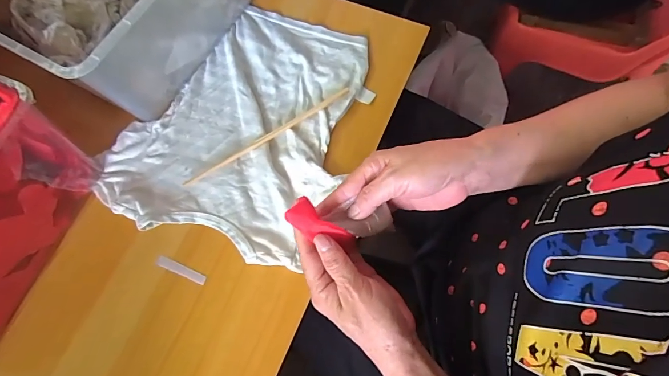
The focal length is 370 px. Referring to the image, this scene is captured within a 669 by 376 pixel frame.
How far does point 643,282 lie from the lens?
0.633ft

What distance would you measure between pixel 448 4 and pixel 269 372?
1.02 metres

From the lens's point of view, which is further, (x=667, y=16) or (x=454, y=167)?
(x=667, y=16)

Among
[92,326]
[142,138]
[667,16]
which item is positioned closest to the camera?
[92,326]

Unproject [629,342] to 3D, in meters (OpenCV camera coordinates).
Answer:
(0.149, 0.078, 0.188)

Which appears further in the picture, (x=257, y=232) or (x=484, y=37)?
(x=484, y=37)

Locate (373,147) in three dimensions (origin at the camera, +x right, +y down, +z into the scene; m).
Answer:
(0.047, -0.049, 0.454)

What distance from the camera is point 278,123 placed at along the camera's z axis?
0.46 metres

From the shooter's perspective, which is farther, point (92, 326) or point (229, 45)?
point (229, 45)

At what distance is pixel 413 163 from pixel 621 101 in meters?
0.19

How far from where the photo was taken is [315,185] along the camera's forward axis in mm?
428

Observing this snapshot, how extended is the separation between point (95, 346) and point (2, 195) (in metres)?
0.17

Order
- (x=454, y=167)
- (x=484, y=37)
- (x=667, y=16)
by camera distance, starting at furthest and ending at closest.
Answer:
(x=484, y=37)
(x=667, y=16)
(x=454, y=167)

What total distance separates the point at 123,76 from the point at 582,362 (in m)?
0.50

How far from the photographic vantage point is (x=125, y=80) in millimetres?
437

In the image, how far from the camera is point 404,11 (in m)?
1.06

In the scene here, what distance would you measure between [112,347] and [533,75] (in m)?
1.13

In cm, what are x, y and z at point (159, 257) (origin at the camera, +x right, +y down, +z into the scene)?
(-19.5, 7.8, 41.4)

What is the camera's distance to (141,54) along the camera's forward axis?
446 millimetres

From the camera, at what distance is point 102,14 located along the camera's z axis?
0.45 m

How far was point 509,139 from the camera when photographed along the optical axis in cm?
31.8

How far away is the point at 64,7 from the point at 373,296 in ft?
1.61

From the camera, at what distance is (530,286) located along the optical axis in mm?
259
